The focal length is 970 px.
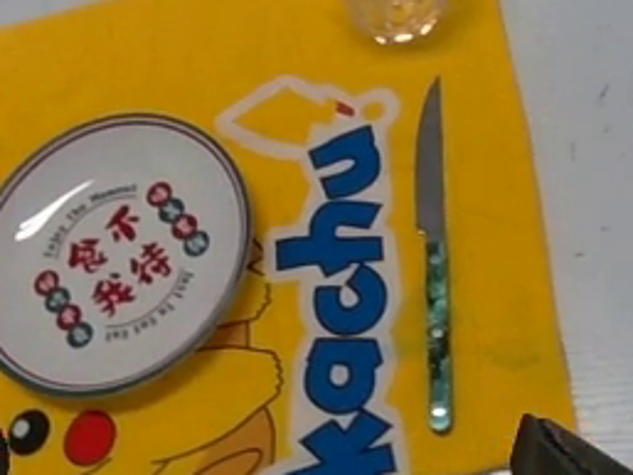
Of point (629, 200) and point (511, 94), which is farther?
point (511, 94)

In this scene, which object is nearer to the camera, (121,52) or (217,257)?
(217,257)

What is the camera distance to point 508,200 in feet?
1.901

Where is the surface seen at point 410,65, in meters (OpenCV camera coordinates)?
(0.060, -0.111, 0.642)

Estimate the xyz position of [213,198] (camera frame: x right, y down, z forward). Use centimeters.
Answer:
(-6.7, -2.4, 62.7)

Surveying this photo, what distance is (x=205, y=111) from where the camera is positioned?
0.669 metres

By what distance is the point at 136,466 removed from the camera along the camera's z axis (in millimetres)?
565

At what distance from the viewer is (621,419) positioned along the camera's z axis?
50.6 centimetres

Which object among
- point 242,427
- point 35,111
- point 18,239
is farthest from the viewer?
point 35,111

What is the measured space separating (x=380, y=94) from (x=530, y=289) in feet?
0.556

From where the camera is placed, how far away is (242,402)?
1.857 ft

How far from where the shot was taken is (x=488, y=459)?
51.3 cm

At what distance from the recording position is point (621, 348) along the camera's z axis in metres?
0.523

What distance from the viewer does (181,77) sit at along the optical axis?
27.12 inches

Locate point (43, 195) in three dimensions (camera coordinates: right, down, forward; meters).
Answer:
(-0.187, -0.028, 0.662)

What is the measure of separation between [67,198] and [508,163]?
0.966 ft

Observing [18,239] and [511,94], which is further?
[18,239]

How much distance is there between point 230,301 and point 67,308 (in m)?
0.118

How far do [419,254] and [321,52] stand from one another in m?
0.170

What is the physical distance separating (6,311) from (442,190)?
29.3 cm

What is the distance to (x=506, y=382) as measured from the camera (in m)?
0.530

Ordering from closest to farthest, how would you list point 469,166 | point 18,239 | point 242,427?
point 242,427 < point 469,166 < point 18,239

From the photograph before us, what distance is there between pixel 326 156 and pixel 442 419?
0.629ft
